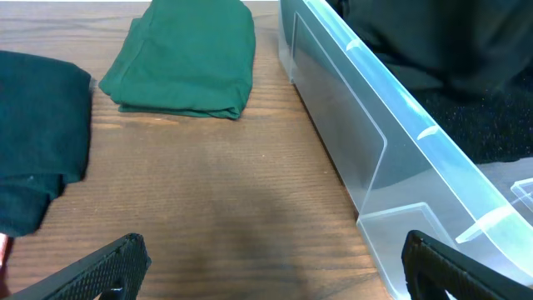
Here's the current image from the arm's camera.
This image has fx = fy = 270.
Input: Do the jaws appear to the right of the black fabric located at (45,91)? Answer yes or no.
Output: yes
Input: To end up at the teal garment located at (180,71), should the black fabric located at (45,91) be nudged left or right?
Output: right
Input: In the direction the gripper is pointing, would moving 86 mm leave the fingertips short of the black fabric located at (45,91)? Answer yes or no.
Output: yes
